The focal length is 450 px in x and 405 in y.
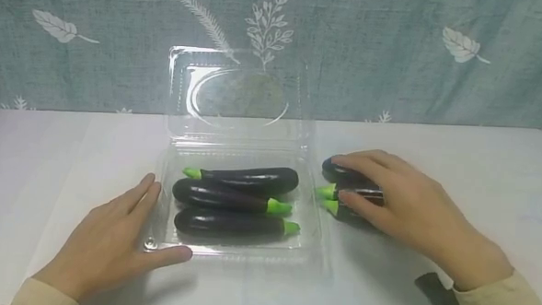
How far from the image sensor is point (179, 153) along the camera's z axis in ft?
2.21

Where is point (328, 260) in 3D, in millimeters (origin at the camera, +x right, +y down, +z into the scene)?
(70, 146, 606)

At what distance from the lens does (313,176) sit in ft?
2.23

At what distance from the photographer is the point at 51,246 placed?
1.915 feet

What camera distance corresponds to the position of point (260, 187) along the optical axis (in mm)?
644

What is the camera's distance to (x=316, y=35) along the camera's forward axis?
0.68 meters

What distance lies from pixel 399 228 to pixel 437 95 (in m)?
0.36

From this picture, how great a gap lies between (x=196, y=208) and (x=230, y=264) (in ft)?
0.29

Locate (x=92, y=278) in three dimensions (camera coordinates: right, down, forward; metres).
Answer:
(-0.179, 0.139, 0.459)

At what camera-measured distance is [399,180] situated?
1.607ft

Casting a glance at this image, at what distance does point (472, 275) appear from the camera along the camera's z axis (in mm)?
461

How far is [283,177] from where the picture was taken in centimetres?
65.5

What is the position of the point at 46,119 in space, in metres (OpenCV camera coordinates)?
(-0.375, -0.058, 0.715)

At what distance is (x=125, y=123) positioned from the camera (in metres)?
0.73

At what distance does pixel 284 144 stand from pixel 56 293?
0.40 metres

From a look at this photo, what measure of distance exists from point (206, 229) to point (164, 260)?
10.2 centimetres

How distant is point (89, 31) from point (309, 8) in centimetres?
34.0

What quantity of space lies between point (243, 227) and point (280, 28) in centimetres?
32.8
